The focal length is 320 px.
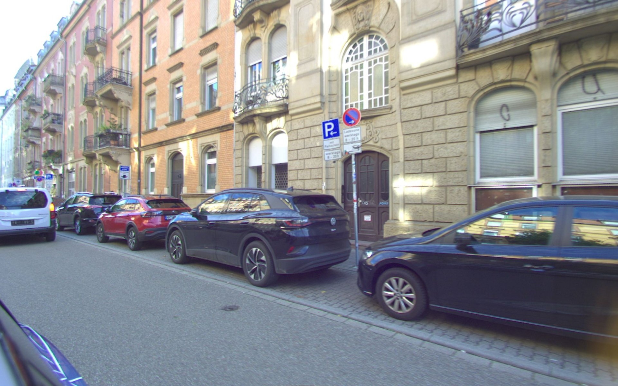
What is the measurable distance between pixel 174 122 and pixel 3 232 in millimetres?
7569

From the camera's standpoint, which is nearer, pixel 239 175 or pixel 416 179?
pixel 416 179

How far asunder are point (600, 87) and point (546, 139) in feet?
3.96

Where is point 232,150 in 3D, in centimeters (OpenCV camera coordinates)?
(-278, -155, 1241)

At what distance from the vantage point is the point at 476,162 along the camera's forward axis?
6.89 m

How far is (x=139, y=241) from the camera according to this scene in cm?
861

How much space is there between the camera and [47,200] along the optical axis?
1083cm

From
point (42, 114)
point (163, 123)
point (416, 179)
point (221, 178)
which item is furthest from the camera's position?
point (42, 114)

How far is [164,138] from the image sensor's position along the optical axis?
16.1 m

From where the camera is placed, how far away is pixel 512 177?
658cm

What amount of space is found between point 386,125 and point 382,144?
0.48 metres

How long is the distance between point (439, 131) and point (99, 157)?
853 inches

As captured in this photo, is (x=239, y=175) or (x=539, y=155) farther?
(x=239, y=175)

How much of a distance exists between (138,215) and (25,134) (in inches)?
1861

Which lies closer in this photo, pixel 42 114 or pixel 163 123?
pixel 163 123

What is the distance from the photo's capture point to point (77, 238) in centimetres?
1213

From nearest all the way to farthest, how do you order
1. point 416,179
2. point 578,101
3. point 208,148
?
point 578,101, point 416,179, point 208,148

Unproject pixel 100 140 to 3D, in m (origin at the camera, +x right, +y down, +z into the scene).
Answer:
(-14.24, -3.49, 22.41)

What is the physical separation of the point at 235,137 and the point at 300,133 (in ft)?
10.8

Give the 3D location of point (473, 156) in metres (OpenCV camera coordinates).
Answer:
(3.60, -0.74, 6.83)

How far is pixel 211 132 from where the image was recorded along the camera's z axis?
1314 cm

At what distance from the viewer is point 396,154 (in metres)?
8.08

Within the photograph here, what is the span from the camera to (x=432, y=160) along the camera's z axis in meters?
7.31
